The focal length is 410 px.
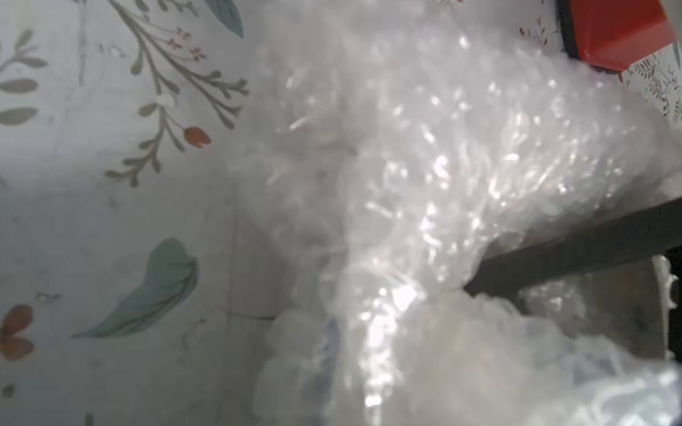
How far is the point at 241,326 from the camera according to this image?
113 mm

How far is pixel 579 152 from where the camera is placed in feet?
0.338

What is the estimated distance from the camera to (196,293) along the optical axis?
0.108 meters

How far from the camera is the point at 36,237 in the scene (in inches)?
3.68

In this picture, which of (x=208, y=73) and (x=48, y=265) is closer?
(x=48, y=265)

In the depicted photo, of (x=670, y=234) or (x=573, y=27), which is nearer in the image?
(x=670, y=234)

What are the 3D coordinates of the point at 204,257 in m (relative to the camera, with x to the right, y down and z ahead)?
(-0.035, 0.011, 0.110)

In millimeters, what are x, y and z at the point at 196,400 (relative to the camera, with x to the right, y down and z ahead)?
(-35, 44, 104)

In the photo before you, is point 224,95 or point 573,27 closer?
point 224,95

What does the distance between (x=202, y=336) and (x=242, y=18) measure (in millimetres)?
86

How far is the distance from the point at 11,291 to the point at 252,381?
2.20 inches

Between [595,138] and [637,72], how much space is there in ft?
0.819

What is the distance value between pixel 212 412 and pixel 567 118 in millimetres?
115

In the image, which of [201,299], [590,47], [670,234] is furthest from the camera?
[590,47]

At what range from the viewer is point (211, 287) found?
0.361 ft

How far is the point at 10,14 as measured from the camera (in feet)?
0.320

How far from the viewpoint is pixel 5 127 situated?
0.309 ft

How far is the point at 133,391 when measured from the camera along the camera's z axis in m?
0.098

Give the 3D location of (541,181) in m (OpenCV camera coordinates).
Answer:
(0.051, -0.007, 0.100)

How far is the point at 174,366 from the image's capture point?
10.3 centimetres

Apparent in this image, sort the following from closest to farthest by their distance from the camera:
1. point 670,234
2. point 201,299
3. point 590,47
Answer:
point 670,234
point 201,299
point 590,47

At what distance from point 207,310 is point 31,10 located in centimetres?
7.5
